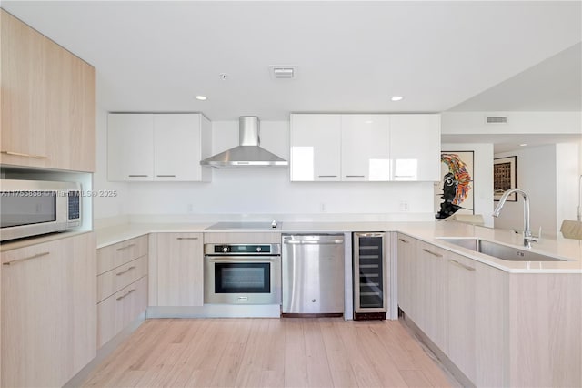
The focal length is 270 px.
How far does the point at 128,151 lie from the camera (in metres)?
3.04

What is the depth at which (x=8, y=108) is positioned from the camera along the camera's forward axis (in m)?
1.34

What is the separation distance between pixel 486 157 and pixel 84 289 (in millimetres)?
6271

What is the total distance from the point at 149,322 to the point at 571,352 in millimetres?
3140

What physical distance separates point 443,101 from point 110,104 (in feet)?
11.2

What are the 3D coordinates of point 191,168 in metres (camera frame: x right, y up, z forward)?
(-1.13, 0.29, 3.06)

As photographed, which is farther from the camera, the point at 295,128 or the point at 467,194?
the point at 467,194

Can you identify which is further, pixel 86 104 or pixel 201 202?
pixel 201 202

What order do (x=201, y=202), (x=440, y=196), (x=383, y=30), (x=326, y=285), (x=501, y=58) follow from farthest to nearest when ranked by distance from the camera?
(x=440, y=196)
(x=201, y=202)
(x=326, y=285)
(x=501, y=58)
(x=383, y=30)

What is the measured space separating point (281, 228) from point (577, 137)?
4.86 meters

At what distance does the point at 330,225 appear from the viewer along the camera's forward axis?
3.10m

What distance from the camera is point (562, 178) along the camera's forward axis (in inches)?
215

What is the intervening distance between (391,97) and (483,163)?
3767 mm

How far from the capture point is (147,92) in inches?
96.6

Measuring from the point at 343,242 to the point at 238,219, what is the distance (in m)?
1.37

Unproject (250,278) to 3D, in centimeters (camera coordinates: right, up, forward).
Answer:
(-42, -86, 277)

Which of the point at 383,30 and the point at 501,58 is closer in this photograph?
the point at 383,30

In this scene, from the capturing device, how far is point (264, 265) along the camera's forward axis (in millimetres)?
2764

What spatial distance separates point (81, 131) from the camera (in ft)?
5.88

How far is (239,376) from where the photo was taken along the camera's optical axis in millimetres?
1903

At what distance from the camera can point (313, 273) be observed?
2725 millimetres

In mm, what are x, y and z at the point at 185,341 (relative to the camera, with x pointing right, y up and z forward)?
(-919, -1285, 2357)

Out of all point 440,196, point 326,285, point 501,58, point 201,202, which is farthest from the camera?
point 440,196
